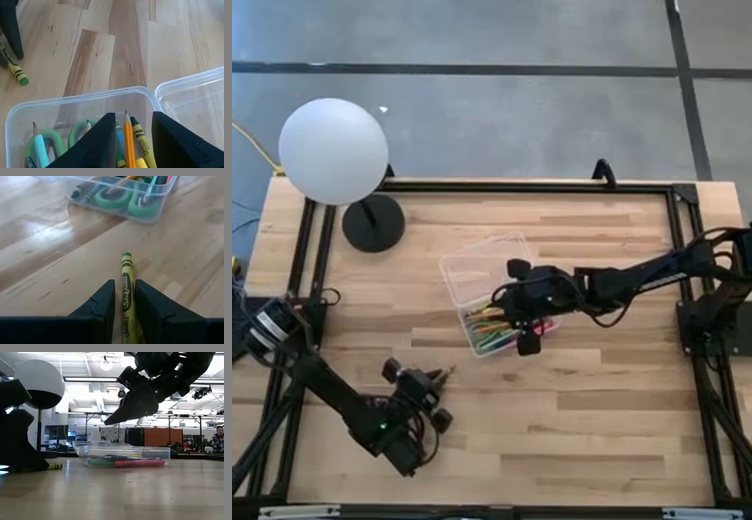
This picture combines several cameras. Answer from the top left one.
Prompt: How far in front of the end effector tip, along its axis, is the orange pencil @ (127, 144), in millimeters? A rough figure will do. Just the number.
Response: 58

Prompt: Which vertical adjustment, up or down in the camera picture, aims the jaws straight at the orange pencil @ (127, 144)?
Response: down

